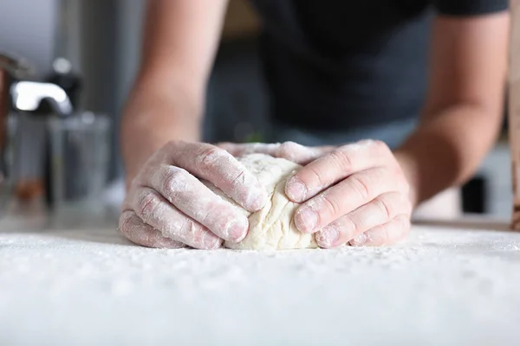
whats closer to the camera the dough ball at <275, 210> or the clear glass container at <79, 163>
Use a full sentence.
Comparing the dough ball at <275, 210> with the clear glass container at <79, 163>, the nearer to the camera is the dough ball.

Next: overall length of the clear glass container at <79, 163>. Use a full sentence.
The maximum extent of the clear glass container at <79, 163> is roughly 13.2 cm.

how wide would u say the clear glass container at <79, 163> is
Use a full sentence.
The estimated width of the clear glass container at <79, 163> is 7.5 cm.

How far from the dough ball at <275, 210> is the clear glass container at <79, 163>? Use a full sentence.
A string stretched from the clear glass container at <79, 163> to the dough ball at <275, 210> would measure 57.1 cm.

